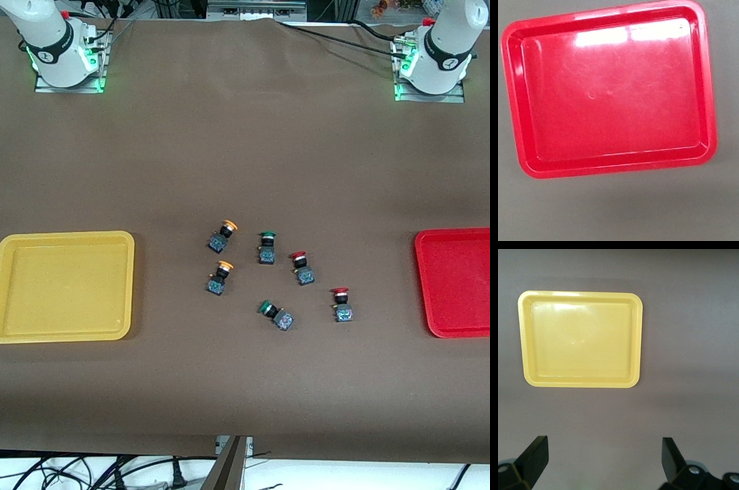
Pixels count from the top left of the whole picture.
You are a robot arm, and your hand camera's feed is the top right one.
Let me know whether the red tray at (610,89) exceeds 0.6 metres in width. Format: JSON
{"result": false}
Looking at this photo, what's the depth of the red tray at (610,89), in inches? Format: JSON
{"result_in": 23}
